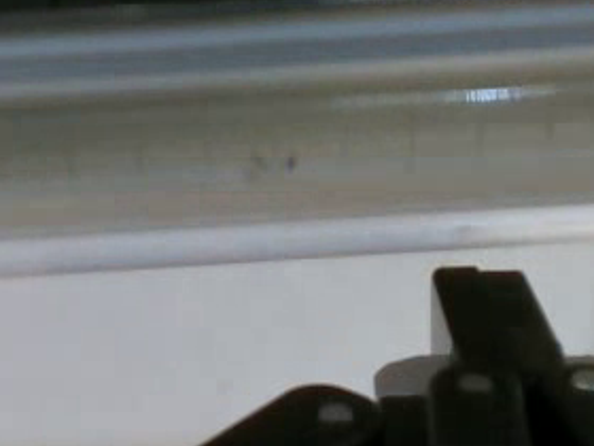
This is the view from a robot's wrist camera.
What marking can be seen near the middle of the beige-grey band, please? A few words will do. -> Small dark spots
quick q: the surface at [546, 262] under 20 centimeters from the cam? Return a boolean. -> False
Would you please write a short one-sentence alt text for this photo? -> A blurry close-up shows a dark gripper in front of a plain pale surface, with beige-grey and whitish horizontal bands above.
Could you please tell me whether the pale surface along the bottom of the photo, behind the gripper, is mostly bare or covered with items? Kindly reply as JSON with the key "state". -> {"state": "mostly bare"}
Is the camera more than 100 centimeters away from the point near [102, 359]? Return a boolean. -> False
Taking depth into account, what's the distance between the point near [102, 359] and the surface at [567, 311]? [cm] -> roughly 15.4 centimeters
